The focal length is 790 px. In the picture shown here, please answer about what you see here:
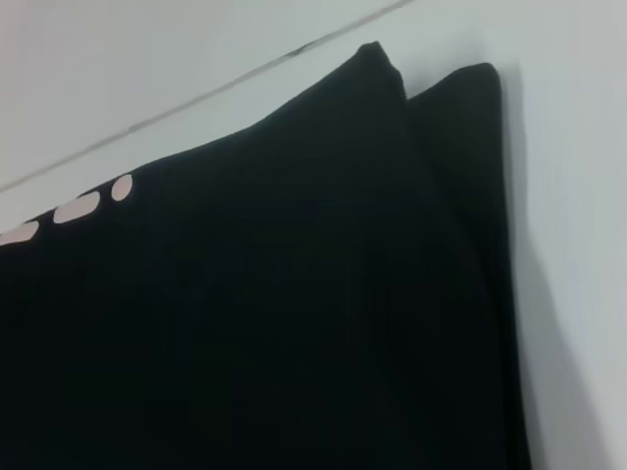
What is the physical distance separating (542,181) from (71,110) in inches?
13.50

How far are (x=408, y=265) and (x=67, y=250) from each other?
0.607ft

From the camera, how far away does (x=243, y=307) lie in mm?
312

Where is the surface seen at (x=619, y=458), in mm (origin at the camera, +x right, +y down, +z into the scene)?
(87, 64, 226)

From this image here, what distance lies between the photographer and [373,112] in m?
0.323

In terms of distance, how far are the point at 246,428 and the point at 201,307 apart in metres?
0.060

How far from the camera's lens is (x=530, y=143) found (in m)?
0.289

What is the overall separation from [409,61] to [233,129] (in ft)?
0.327

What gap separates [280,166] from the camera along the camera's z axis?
13.09 inches

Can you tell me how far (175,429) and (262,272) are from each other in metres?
0.068

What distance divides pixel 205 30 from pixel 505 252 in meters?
0.265

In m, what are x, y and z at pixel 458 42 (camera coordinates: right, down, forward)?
(0.061, -0.081, 0.338)

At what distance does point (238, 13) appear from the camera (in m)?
0.456

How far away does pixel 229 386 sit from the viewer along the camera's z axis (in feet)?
0.980

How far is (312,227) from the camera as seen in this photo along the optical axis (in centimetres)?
30.8

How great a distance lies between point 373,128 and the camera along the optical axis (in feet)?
1.045

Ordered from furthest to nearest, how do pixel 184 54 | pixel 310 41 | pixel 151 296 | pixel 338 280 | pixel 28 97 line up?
1. pixel 28 97
2. pixel 184 54
3. pixel 310 41
4. pixel 151 296
5. pixel 338 280

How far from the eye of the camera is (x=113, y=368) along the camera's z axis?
0.338 metres

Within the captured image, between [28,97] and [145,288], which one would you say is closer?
[145,288]

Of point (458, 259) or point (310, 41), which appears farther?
point (310, 41)

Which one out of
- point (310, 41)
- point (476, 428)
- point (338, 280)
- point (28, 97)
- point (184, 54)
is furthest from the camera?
point (28, 97)

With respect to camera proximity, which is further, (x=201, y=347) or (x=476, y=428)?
(x=201, y=347)

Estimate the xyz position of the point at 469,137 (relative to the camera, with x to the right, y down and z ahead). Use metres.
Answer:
(0.059, -0.037, 0.301)
